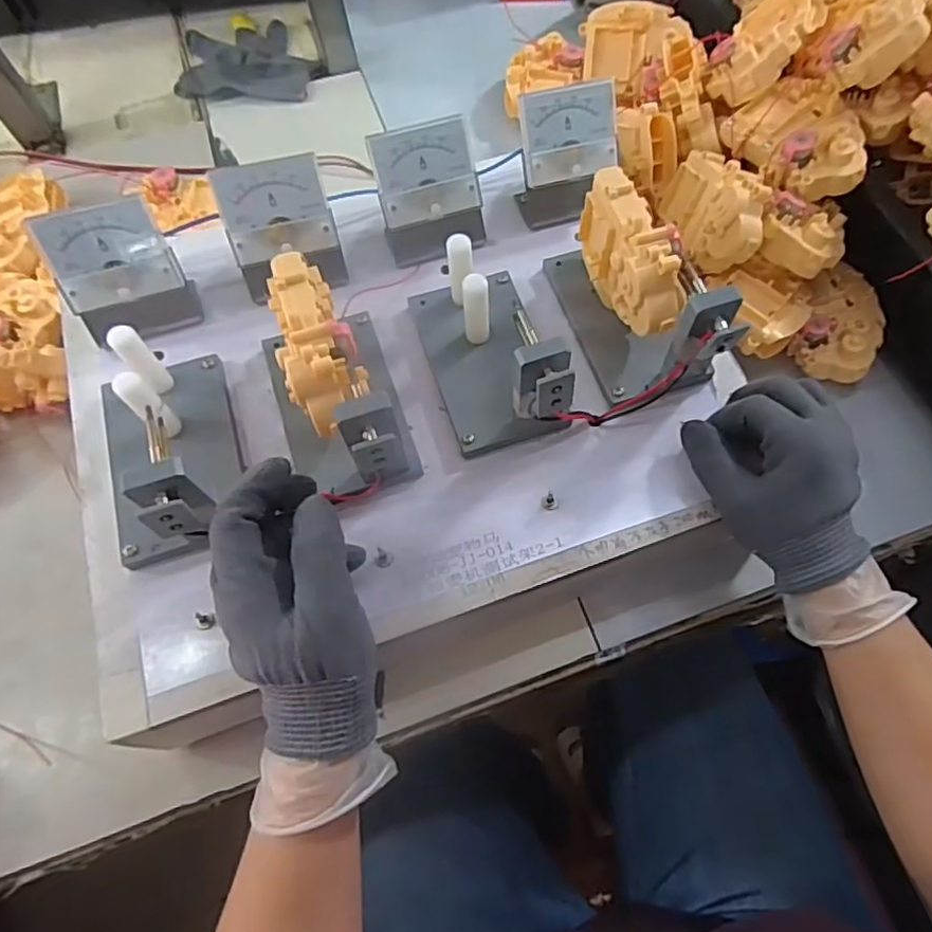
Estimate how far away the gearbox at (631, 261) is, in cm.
39.7
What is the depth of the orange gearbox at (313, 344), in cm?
34.2
